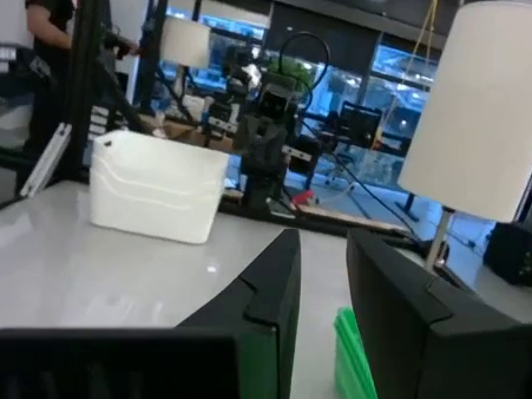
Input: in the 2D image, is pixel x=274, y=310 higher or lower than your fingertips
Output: lower
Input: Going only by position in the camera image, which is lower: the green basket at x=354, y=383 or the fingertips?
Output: the green basket at x=354, y=383
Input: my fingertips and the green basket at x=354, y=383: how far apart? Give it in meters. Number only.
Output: 0.249
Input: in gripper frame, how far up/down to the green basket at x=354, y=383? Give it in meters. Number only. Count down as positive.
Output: 0.203
